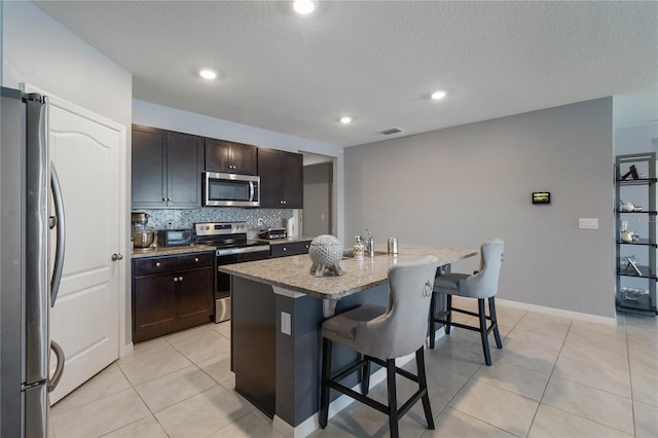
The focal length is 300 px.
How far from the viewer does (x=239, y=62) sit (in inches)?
102

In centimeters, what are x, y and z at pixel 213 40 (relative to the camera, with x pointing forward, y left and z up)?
(226, 88, 135)

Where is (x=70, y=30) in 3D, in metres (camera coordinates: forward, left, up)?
(2.14, 1.85, 1.35)

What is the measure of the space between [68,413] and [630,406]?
3.73 m

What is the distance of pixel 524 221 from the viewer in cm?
398

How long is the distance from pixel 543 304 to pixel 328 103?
12.3 feet

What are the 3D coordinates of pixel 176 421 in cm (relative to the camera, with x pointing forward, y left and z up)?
(188, 96, -128)

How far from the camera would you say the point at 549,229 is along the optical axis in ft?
12.5

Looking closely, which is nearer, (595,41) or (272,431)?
(272,431)

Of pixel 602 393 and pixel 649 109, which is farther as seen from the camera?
pixel 649 109

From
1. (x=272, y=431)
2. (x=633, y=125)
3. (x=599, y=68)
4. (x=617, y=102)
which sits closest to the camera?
(x=272, y=431)

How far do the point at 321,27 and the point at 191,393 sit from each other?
2.79m

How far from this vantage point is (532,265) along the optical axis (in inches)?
155

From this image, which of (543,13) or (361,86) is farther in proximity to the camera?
(361,86)

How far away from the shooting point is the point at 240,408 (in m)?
2.01

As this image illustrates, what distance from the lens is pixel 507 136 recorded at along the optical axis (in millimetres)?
4078

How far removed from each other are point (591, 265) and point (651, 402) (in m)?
1.87

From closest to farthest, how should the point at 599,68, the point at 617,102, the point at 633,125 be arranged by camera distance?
the point at 599,68 → the point at 617,102 → the point at 633,125

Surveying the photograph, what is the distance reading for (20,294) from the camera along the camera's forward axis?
3.21ft

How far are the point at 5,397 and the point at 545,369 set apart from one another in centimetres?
330

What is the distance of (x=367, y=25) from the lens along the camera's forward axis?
2086 mm

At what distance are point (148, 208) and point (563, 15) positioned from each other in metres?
3.97

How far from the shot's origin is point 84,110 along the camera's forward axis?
2.23m
